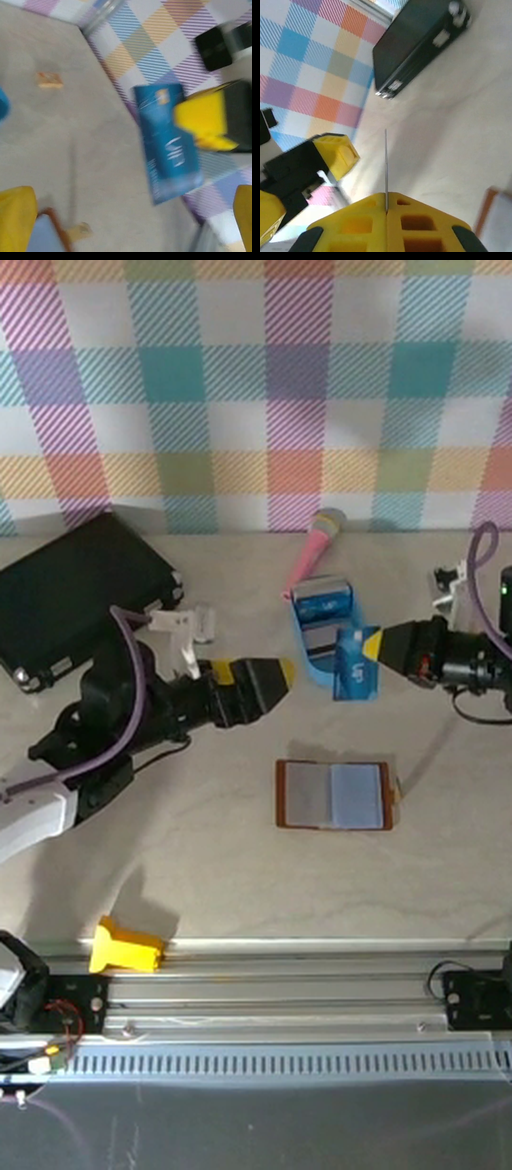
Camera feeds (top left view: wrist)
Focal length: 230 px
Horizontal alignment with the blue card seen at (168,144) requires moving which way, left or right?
Pretty sure it's right.

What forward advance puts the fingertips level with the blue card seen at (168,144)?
It's 0.079 m.

